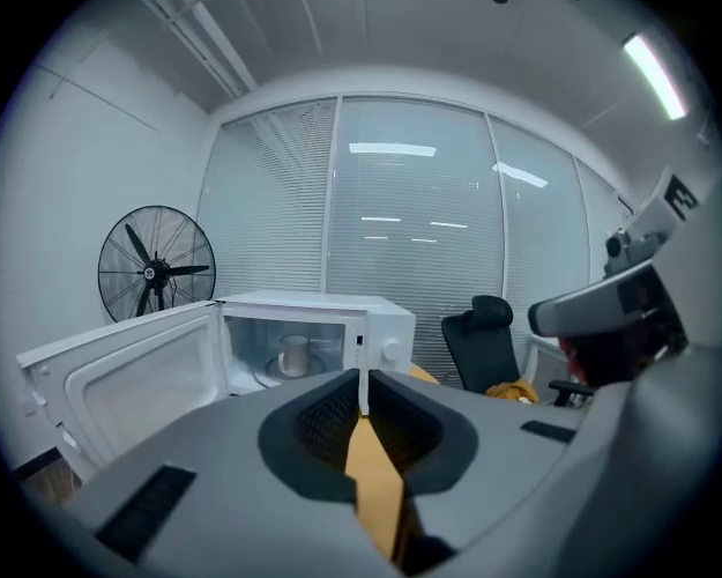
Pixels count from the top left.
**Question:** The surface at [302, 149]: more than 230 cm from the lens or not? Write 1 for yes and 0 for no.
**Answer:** 0

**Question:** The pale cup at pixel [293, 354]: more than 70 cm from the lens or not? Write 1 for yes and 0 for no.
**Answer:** 0

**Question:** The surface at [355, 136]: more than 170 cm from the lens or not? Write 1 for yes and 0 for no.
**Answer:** 0

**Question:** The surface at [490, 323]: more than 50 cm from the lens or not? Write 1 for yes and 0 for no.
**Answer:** 1

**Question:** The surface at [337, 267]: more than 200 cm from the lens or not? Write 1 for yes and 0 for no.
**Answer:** 0

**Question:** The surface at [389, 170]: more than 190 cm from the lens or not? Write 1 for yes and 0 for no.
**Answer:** 0

